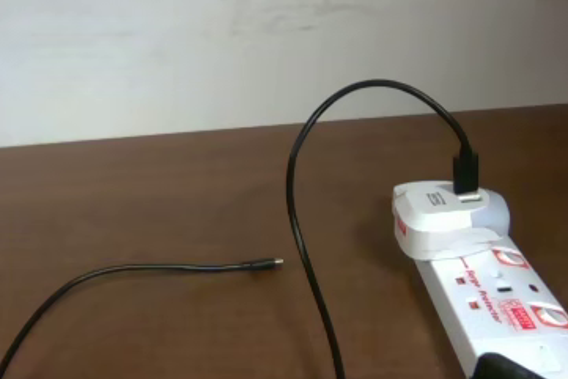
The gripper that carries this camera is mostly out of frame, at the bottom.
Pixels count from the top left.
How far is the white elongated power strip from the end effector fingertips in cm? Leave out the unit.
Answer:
25.2
